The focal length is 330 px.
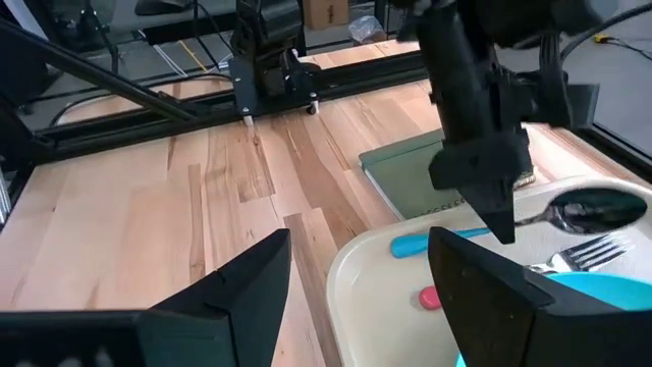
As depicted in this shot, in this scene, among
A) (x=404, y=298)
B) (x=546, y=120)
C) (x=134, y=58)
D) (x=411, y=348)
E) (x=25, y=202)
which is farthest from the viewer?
(x=134, y=58)

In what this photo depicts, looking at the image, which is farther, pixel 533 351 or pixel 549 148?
pixel 549 148

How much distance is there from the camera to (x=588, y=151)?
0.417m

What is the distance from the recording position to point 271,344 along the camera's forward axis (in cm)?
8.3

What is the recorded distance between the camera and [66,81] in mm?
2428

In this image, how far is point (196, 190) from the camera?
0.407 meters

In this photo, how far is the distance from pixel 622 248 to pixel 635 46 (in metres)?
3.084

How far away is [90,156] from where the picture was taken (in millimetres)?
469

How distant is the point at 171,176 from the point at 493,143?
38.1 cm

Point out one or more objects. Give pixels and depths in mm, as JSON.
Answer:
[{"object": "slim spoon", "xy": [593, 212], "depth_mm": 319}]

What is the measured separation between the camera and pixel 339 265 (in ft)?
0.959

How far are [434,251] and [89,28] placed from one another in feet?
11.672

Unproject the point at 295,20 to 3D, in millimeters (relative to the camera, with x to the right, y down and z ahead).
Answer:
(-50, -212, 432)

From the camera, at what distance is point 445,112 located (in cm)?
23.9

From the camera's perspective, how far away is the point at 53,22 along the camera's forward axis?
2.575 meters

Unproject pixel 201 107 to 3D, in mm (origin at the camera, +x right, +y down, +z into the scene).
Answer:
(-205, -115, 507)

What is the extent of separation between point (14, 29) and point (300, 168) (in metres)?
0.354

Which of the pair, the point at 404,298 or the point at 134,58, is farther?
the point at 134,58
